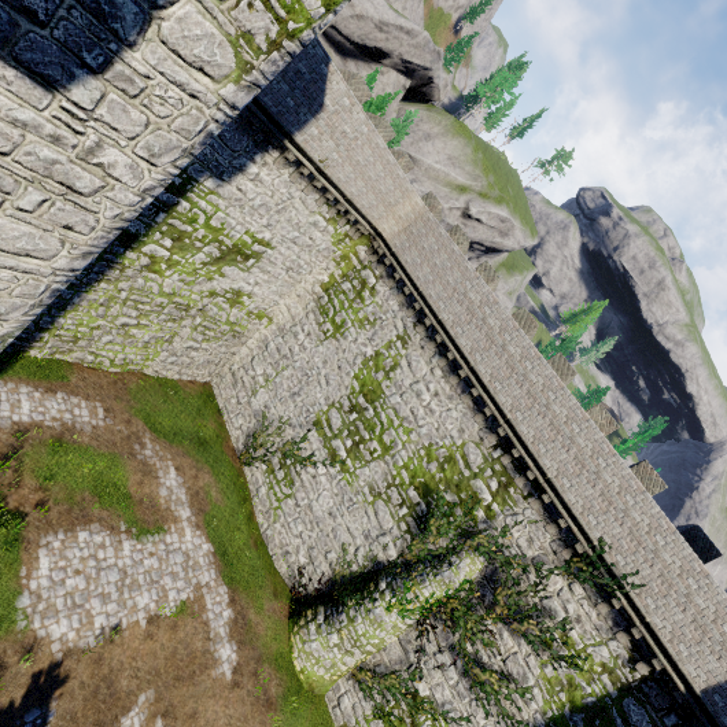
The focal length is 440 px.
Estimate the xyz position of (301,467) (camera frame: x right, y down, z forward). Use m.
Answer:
(-3.13, 5.23, 22.43)

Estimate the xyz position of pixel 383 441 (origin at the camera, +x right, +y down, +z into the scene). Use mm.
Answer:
(974, 3651, 20869)

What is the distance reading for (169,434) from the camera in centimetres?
2091

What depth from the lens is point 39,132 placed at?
202 inches

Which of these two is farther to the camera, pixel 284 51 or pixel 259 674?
pixel 259 674

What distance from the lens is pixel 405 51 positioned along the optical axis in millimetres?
51381

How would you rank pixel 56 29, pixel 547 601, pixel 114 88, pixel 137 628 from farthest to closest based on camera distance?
pixel 547 601
pixel 137 628
pixel 114 88
pixel 56 29

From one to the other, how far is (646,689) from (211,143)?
23826 mm

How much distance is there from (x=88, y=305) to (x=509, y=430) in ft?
58.0

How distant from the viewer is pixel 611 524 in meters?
15.9

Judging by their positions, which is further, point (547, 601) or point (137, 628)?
point (547, 601)

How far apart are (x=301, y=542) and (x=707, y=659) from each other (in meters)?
16.1

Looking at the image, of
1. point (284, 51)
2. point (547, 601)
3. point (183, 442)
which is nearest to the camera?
point (284, 51)

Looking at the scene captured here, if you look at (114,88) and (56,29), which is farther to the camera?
(114,88)

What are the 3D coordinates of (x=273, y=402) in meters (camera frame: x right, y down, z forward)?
(-4.86, 2.11, 24.06)

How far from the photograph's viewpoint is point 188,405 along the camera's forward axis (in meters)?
23.1

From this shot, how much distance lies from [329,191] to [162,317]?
31.1 ft

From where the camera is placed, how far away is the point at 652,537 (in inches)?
602

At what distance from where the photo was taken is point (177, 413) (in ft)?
72.5

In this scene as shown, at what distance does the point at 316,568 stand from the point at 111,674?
9.11 meters

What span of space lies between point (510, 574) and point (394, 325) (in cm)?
1177

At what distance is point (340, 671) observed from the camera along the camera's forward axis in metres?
19.3

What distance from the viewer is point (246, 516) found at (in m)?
22.2
